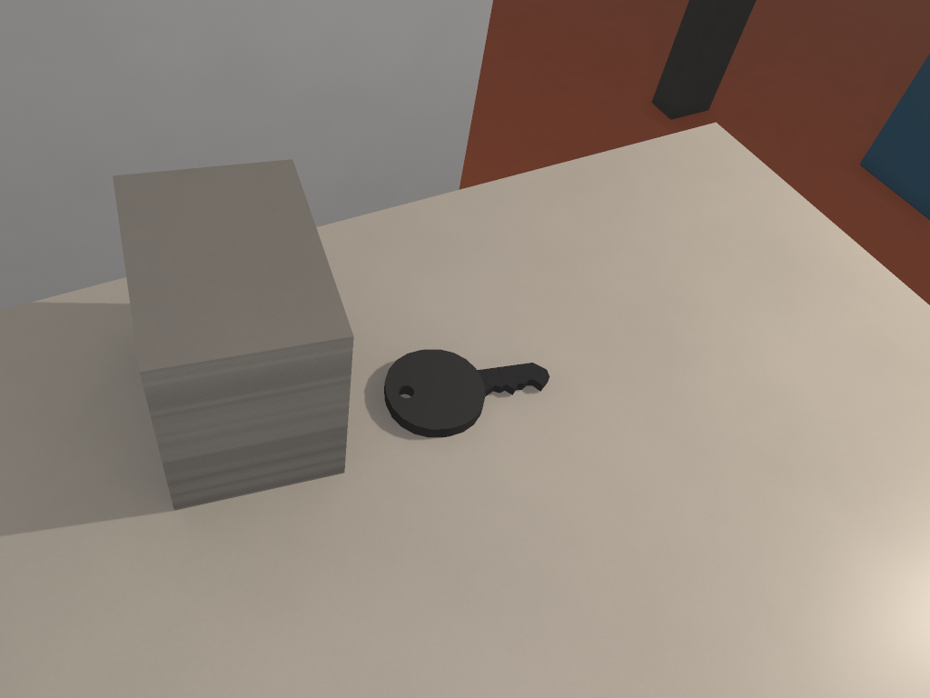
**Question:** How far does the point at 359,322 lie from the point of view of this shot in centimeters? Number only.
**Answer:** 22

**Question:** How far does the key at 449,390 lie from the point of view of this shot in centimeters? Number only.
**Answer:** 21

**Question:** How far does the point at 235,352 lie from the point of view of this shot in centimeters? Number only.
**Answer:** 15

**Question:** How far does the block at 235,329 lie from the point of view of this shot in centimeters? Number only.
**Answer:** 15

